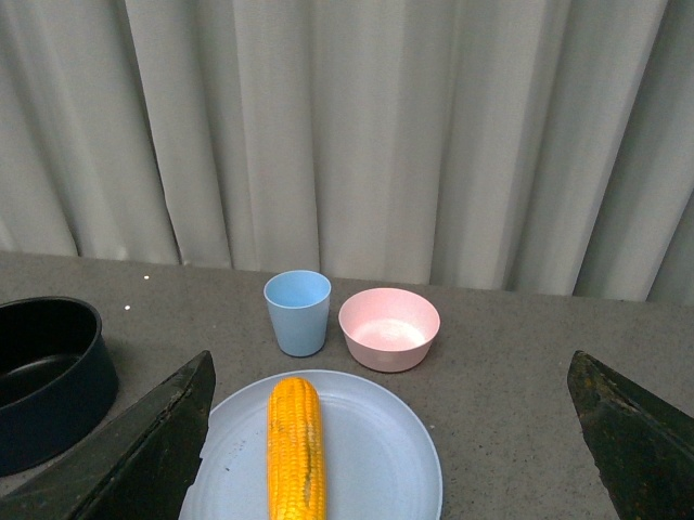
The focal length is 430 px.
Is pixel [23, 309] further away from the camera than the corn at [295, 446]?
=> yes
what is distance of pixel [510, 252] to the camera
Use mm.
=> 647
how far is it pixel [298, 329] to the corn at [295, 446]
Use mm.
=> 158
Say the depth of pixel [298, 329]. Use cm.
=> 48.9
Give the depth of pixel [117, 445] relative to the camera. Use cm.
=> 6.9
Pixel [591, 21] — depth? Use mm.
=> 487
